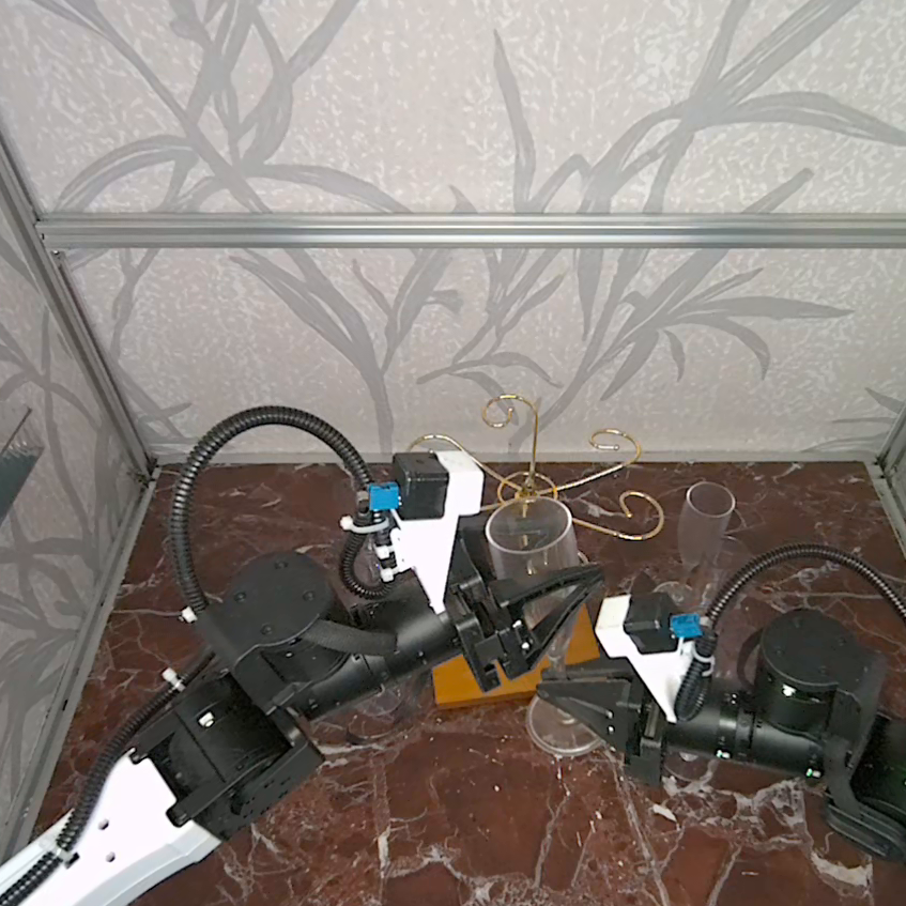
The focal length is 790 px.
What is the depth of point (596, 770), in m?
0.920
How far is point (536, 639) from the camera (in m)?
0.493
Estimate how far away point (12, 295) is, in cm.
95.3
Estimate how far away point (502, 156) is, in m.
0.922
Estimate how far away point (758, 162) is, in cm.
93.1
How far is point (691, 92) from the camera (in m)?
0.872
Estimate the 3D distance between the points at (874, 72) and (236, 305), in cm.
81.2
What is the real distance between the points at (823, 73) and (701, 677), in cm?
72.0
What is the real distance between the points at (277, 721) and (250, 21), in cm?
74.0
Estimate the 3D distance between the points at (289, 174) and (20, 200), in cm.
31.1
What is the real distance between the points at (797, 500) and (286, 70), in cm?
89.3
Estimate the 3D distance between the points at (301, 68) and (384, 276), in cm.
25.9
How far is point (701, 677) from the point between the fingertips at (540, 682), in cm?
13.6
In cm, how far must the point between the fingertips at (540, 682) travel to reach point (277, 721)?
22.4
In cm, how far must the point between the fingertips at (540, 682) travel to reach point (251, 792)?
23.9
